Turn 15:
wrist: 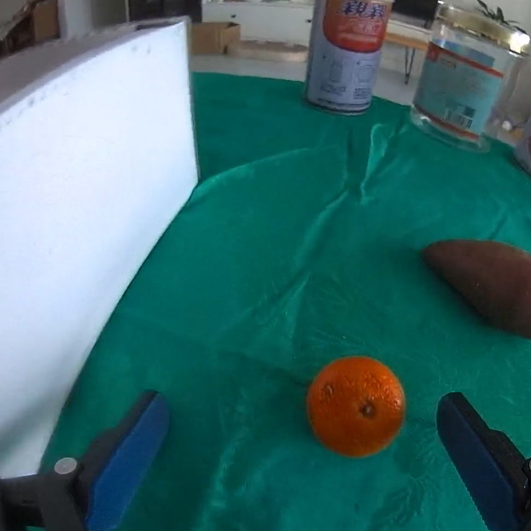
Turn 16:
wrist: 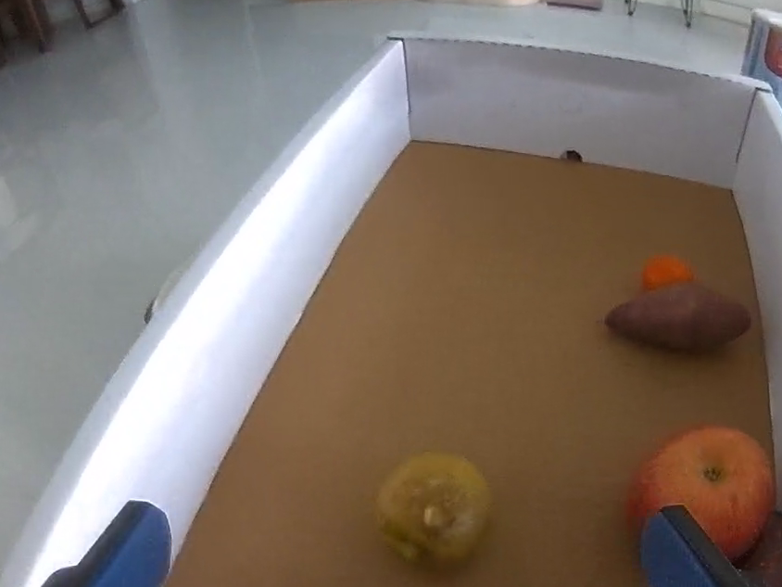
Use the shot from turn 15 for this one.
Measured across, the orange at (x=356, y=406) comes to 3.1 centimeters.
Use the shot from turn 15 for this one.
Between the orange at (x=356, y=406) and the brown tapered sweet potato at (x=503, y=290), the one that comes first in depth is the orange.
